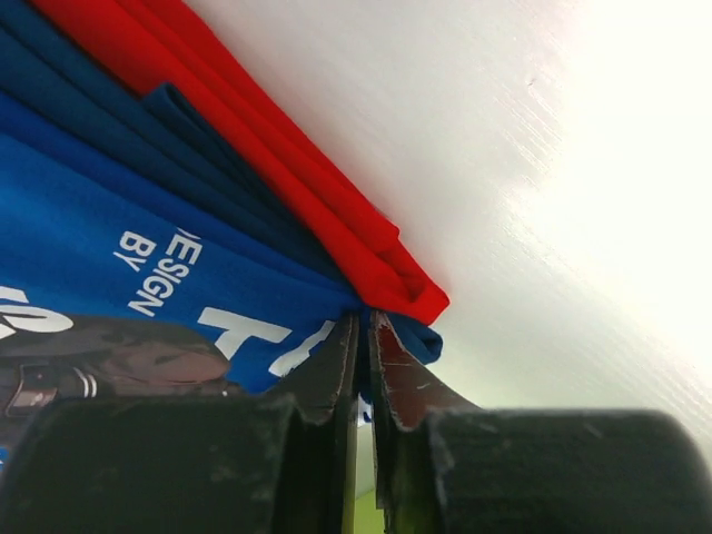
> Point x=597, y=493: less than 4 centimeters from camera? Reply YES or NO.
YES
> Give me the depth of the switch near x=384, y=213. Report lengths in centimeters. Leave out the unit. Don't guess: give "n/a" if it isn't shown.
n/a
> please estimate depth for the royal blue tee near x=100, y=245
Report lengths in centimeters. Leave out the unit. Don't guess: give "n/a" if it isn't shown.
11.9
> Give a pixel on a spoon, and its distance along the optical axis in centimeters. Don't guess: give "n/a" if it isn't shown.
n/a
